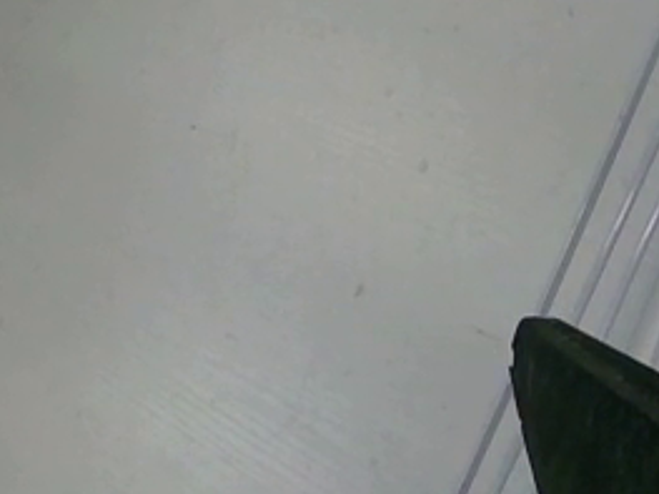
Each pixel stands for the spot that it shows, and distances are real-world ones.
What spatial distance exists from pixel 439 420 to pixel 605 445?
1.079 feet

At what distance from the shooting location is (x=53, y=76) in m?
0.56

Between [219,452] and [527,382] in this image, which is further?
[219,452]

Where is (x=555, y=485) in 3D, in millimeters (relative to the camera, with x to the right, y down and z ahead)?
(30, 31, 137)

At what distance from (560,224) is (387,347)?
0.308ft

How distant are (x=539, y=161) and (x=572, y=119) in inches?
0.90

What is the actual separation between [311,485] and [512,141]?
0.18 metres

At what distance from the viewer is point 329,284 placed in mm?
471

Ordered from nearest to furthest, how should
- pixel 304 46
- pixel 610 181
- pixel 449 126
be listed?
1. pixel 610 181
2. pixel 449 126
3. pixel 304 46

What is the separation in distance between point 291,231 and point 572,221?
0.432 feet

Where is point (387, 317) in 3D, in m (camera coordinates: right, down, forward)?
(0.025, 0.032, 0.459)

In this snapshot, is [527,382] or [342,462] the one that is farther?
[342,462]

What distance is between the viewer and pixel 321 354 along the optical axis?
1.539ft

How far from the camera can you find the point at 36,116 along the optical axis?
1.828 feet

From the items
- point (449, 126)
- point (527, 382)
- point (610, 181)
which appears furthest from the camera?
point (449, 126)

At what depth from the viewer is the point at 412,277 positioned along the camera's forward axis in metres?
0.46

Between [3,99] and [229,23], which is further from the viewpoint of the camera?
[3,99]

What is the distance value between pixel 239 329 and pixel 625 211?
18.7cm

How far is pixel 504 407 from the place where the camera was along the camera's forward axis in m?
0.43

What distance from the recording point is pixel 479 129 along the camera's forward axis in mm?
453

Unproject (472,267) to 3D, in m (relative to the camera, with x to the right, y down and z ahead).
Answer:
(0.062, 0.008, 0.446)

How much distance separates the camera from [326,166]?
0.48 meters

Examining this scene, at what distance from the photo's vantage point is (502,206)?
444 mm
